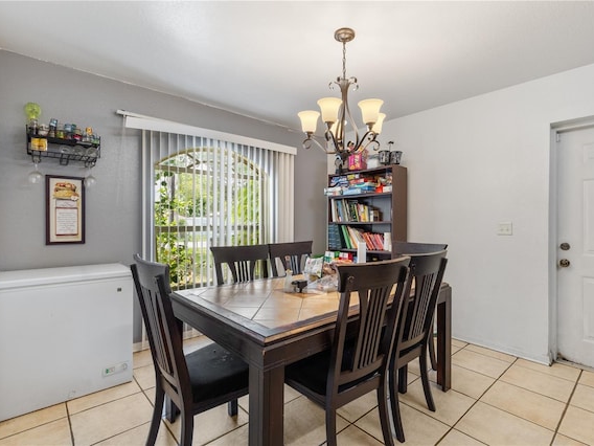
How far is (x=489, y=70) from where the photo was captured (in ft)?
8.06

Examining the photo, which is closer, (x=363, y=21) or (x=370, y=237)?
(x=363, y=21)

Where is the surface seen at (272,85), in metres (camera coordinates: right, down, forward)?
(-0.22, -1.24, 2.75)

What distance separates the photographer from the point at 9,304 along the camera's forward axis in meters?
1.91

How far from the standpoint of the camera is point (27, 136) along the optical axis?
89.6 inches

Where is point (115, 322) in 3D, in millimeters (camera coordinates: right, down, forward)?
(-1309, 723, 2256)

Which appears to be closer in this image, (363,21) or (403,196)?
(363,21)

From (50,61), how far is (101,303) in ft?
6.15

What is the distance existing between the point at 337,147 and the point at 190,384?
1558 millimetres

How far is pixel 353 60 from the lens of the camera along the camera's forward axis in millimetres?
2314

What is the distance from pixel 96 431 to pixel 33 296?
91cm

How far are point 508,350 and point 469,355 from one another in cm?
40

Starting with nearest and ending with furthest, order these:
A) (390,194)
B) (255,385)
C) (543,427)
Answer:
(255,385)
(543,427)
(390,194)

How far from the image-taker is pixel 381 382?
158cm

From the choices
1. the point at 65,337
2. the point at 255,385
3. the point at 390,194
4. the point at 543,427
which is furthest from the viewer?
the point at 390,194

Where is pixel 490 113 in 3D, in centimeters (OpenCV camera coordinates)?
(188, -105, 288)

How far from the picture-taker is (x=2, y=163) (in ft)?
7.36

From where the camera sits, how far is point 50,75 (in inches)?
94.9

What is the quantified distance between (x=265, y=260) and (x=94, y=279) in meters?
1.21

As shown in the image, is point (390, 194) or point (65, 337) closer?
point (65, 337)

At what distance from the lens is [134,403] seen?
81.6 inches

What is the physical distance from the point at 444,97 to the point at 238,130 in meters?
2.21

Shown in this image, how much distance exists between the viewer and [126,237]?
2751 millimetres
